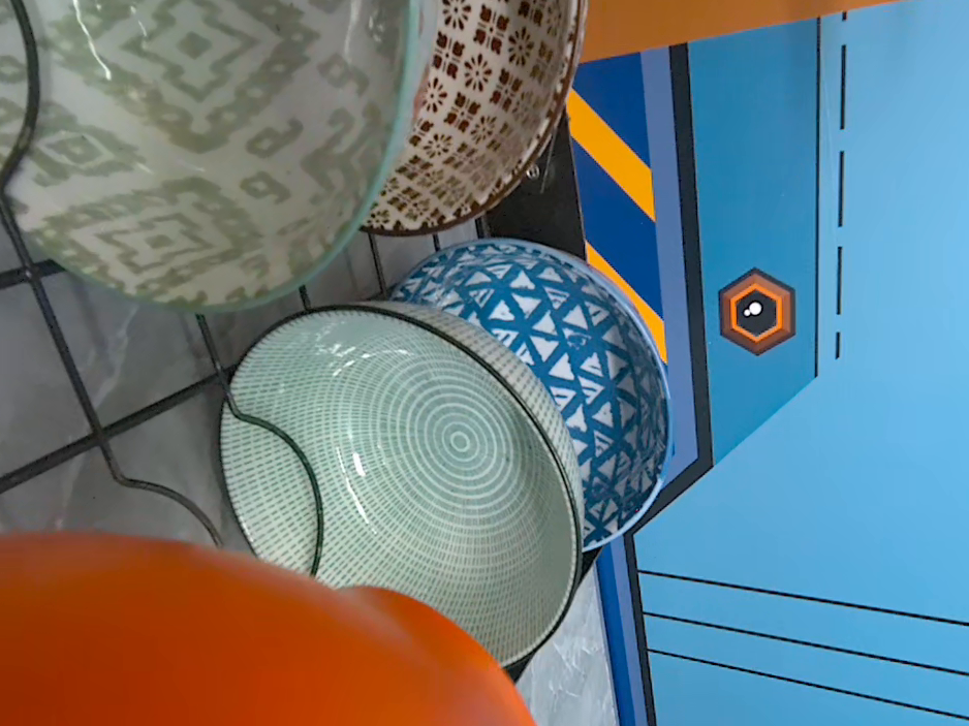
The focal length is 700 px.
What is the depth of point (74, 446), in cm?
17.8
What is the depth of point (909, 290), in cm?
35.9
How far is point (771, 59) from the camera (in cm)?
34.1
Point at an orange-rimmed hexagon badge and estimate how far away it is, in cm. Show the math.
Position in the image: (754, 307)
Opposite edges: (757, 270), (757, 353)
Size in the image = 353 - 270 = 83 px
Real size ~ 4.5 cm
Distance from the camera = focal length * real size / size in the image = 700 * 4.5 / 83 = 38.0 cm
